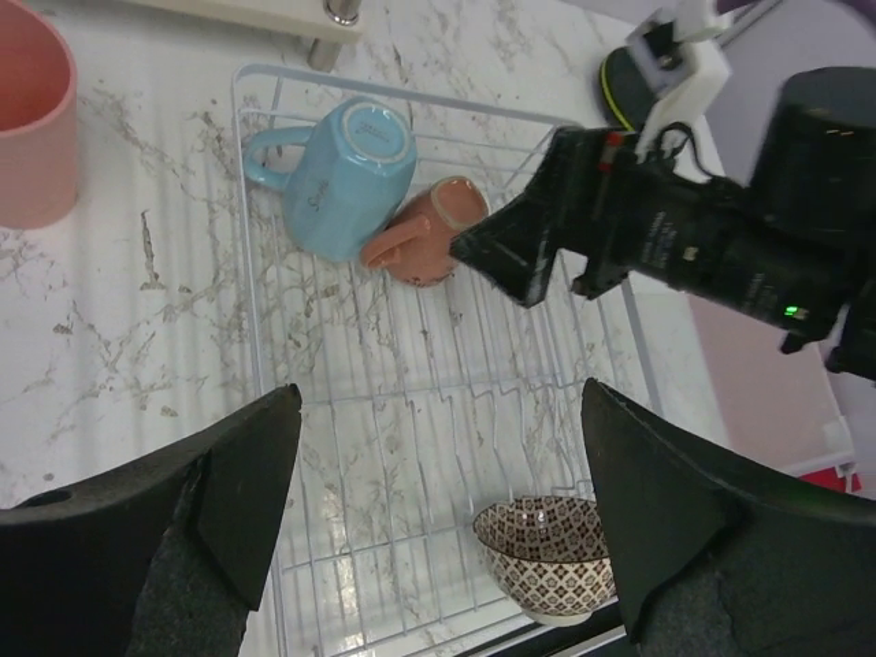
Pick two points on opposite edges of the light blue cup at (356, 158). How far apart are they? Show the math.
Physical size: about 11.1 cm
Edge pixels: (284, 211), (406, 123)
Size in the image = sqrt((406 - 284)^2 + (211 - 123)^2) = 150 px
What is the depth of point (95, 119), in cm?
39.5
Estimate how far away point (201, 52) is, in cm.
45.0
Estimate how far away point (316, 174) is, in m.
0.35
